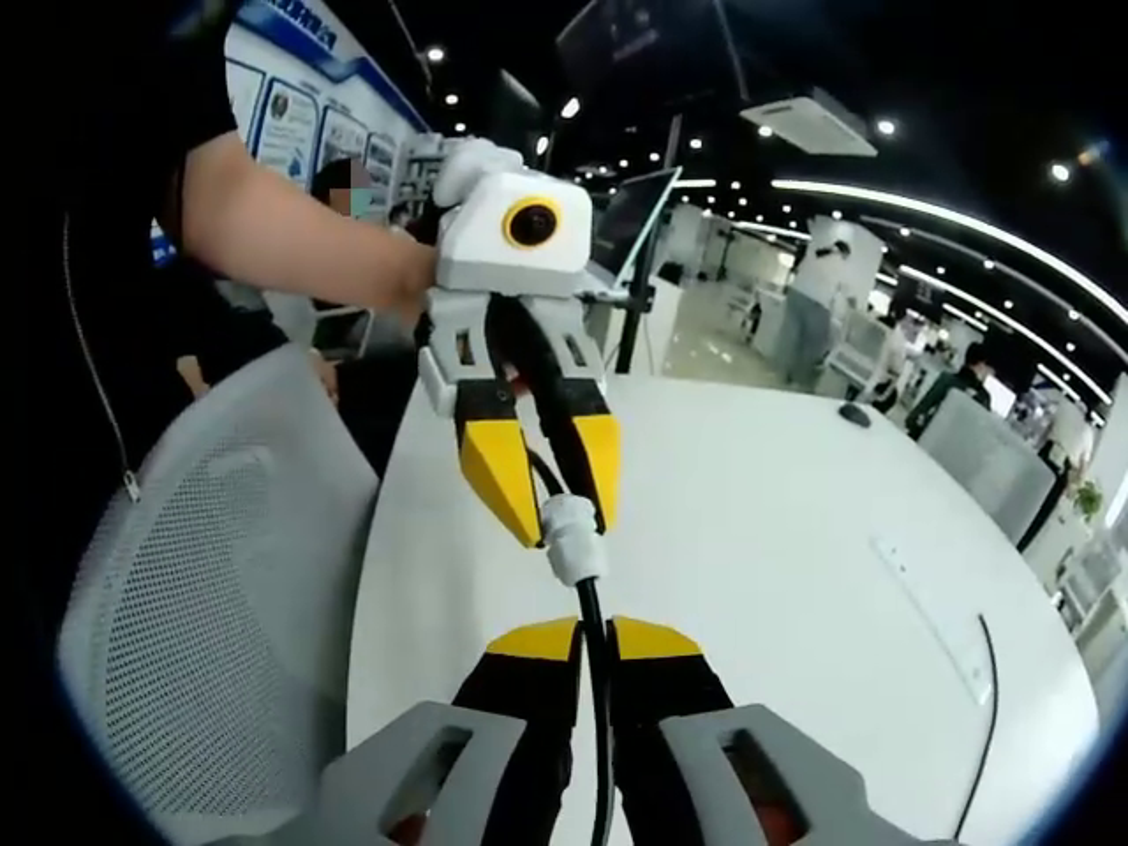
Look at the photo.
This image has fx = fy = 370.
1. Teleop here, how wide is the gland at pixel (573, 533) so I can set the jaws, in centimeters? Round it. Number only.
2
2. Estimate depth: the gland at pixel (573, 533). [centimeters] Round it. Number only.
12
